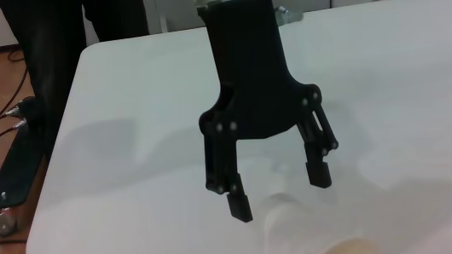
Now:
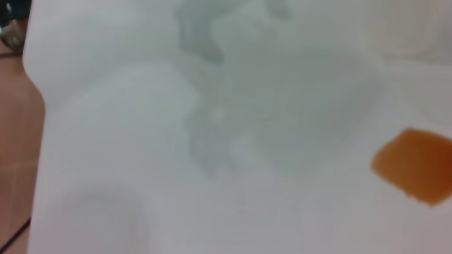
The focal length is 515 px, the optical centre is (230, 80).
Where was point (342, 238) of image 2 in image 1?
out of view
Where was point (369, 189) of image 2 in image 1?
out of view
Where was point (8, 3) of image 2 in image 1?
[3, 192]
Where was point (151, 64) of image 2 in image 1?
[144, 247]
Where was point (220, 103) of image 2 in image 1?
out of view
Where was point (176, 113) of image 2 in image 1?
out of view
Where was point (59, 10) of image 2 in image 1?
[64, 196]
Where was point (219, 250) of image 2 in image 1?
out of view
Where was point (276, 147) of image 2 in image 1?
out of view
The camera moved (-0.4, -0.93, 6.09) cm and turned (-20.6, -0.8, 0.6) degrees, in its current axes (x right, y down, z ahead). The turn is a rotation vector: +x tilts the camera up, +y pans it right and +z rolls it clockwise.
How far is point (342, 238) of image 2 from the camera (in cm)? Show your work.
In image 1: out of view, so can't triangulate
Depth ≈ 30.6 cm
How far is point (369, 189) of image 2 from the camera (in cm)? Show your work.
In image 1: out of view, so can't triangulate
Depth ≈ 32.3 cm
